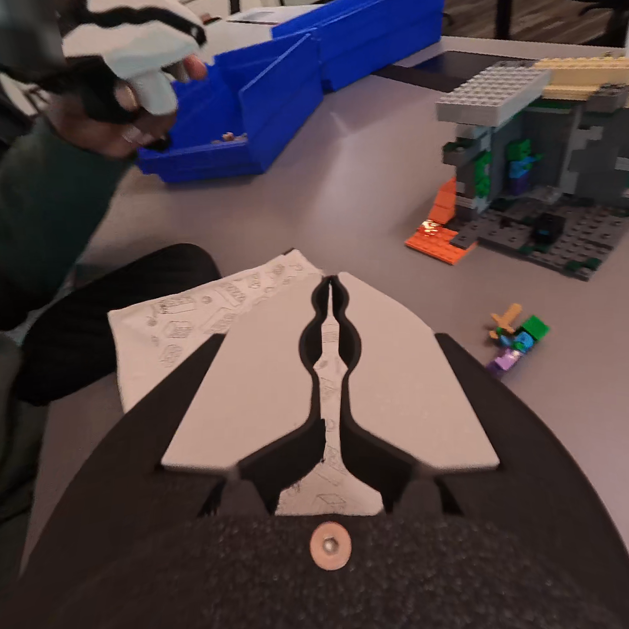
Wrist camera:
Input: Okay, the spot at pixel column 142, row 385 versus the bench at column 320, row 189: which one's closer to the camera? Answer in a sentence.
Output: Between the spot at pixel column 142, row 385 and the bench at column 320, row 189, the lens is nearest to the spot at pixel column 142, row 385.
Input: farther from camera: the spot at pixel column 262, row 248 than the spot at pixel column 120, row 203? True or false?
Output: False.
Input: Which one's further back, the spot at pixel column 516, row 211 or the spot at pixel column 355, row 334? Answer in a sentence.
Output: Between the spot at pixel column 516, row 211 and the spot at pixel column 355, row 334, the more distant from the lens is the spot at pixel column 516, row 211.
Input: Distance from camera: which is greater, the spot at pixel column 21, row 304 or the spot at pixel column 147, row 372? Answer in a sentence.
Output: Between the spot at pixel column 21, row 304 and the spot at pixel column 147, row 372, the object deeper in the scene is the spot at pixel column 21, row 304.
Input: how far between the spot at pixel column 21, row 304 and the bench at column 320, row 189
Answer in a sentence.
Output: The spot at pixel column 21, row 304 and the bench at column 320, row 189 sit about 337 mm from each other.
Input: The spot at pixel column 142, row 385 is how far from the spot at pixel column 120, row 203? Answer in a sentence.
Output: As the crow flies, the spot at pixel column 120, row 203 to the spot at pixel column 142, row 385 is 439 mm.
